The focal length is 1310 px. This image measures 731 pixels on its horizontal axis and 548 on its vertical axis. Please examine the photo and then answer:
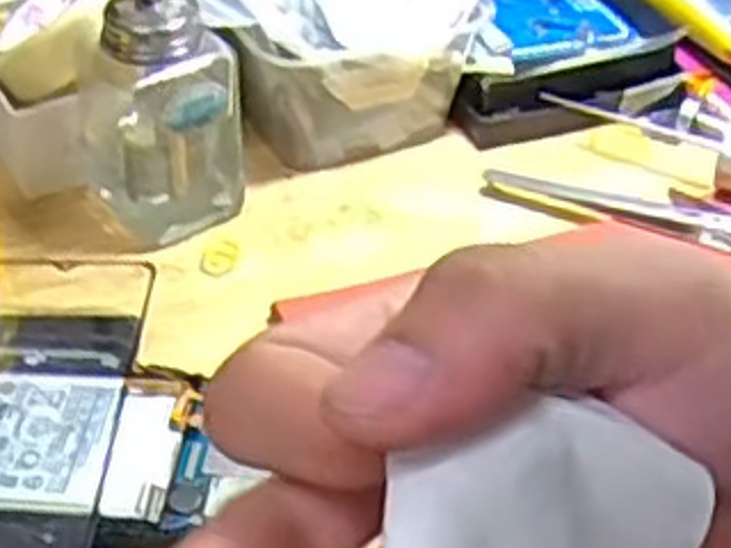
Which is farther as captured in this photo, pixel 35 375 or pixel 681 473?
pixel 35 375

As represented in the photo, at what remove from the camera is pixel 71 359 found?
484 mm

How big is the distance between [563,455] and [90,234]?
1.288 ft

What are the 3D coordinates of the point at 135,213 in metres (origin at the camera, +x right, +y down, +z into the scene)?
(-0.096, -0.025, 0.549)

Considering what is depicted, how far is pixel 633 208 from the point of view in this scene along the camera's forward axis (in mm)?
556

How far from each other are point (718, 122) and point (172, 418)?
311mm

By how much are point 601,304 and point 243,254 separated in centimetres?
35.4

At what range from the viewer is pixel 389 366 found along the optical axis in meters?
0.19

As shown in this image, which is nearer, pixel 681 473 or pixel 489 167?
pixel 681 473

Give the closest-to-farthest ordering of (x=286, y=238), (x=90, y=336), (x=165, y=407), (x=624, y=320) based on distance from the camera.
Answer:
(x=624, y=320) → (x=165, y=407) → (x=90, y=336) → (x=286, y=238)

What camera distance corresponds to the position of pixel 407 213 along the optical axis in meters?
0.57

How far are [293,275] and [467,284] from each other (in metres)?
0.34

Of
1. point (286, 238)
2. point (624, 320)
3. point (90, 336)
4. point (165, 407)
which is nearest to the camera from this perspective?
point (624, 320)

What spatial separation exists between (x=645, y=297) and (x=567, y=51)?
0.45 m

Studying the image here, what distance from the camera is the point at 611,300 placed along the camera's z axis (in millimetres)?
203

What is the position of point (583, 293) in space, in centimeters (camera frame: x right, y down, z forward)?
(3.3, 0.3, 20.0)

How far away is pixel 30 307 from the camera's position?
530 millimetres

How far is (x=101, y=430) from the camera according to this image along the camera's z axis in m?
0.44

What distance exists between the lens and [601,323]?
0.665 ft

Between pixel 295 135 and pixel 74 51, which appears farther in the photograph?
pixel 295 135

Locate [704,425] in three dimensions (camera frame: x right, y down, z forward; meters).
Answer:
(0.055, 0.025, 0.215)

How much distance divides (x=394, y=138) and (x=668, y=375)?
0.41 m

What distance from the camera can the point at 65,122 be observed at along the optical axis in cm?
56.1
